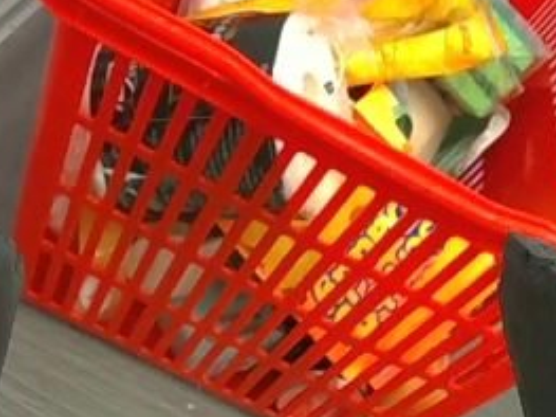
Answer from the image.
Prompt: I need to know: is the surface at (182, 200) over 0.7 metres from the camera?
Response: No.

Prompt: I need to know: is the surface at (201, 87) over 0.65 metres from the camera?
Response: No.

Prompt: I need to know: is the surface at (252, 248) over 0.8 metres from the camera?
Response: No.

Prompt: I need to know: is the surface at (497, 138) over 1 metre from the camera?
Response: No.

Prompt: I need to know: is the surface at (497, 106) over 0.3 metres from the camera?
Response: Yes.

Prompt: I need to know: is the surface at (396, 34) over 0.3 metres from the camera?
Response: Yes.

